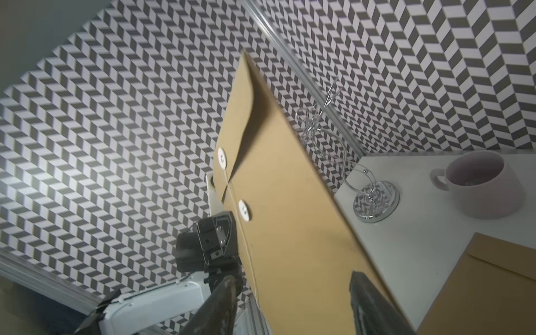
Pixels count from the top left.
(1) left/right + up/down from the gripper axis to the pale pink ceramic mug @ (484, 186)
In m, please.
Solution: Right: 0.356 m; down: 0.076 m.
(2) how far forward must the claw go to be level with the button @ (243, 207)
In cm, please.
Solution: 10.4 cm.
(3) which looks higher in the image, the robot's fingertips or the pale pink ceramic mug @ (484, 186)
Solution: The pale pink ceramic mug @ (484, 186).
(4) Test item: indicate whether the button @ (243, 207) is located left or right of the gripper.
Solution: Left.
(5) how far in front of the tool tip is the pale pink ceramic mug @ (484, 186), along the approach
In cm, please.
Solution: 22.6 cm.
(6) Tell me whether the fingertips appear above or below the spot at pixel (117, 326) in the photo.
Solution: Above.
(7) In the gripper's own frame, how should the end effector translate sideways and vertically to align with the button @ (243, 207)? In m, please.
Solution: Left: 0.045 m; down: 0.033 m.
